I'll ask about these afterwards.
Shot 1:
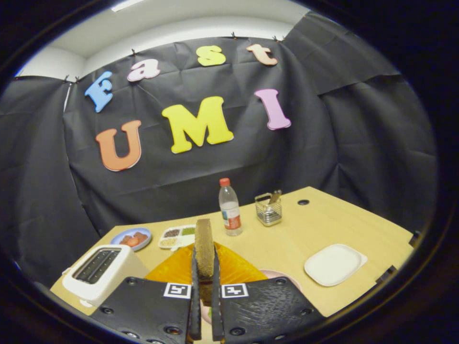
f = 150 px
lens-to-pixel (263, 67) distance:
32.1 inches.
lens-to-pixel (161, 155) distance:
30.8 inches.
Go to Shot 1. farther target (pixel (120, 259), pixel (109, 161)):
Pixel (109, 161).
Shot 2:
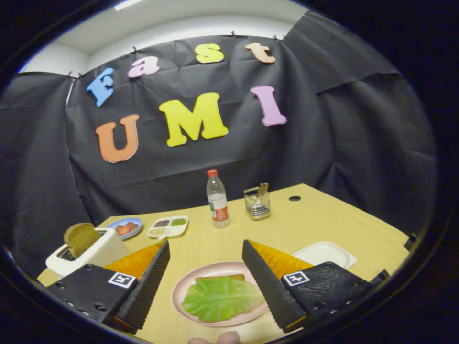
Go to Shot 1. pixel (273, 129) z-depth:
34.4 inches.
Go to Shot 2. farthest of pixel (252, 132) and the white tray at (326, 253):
Pixel (252, 132).
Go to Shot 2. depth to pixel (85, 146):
25.3 inches.
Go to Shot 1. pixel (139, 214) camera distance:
30.0 inches.
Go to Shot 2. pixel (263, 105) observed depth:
33.7 inches.
